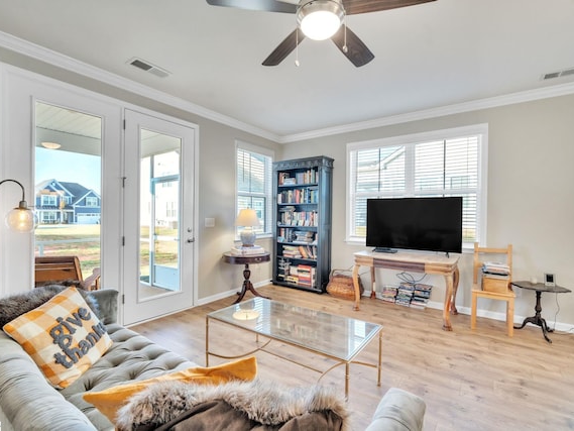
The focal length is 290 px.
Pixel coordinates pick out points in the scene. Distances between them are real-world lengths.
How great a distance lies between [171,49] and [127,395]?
2566 millimetres

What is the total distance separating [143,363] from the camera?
1.44 meters

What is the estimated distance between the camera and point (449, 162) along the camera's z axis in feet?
11.9

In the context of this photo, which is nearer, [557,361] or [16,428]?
[16,428]

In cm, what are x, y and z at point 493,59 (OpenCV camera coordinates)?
(180, -136, 248)

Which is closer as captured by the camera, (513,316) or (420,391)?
(420,391)

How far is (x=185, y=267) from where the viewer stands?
365cm

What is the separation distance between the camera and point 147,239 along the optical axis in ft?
10.8

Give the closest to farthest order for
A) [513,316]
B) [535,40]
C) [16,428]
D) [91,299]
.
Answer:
[16,428], [91,299], [535,40], [513,316]

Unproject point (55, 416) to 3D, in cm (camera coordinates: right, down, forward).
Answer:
(-59, 52, 76)

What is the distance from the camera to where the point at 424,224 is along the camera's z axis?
11.5ft

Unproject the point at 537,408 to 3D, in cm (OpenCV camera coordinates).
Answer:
(158, 121, 178)

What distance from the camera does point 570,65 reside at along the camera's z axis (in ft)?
8.33

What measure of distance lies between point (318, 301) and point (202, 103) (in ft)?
9.79

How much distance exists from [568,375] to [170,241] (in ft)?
12.7

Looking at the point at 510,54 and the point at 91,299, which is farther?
the point at 510,54

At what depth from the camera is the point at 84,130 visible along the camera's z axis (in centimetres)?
278

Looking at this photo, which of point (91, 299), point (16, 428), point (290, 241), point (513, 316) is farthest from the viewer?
point (290, 241)

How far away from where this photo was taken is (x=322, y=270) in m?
4.37

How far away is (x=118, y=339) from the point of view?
1757mm

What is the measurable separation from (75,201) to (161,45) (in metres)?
1.59

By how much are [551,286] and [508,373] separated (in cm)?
125

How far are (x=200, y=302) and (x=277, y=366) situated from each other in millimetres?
1881
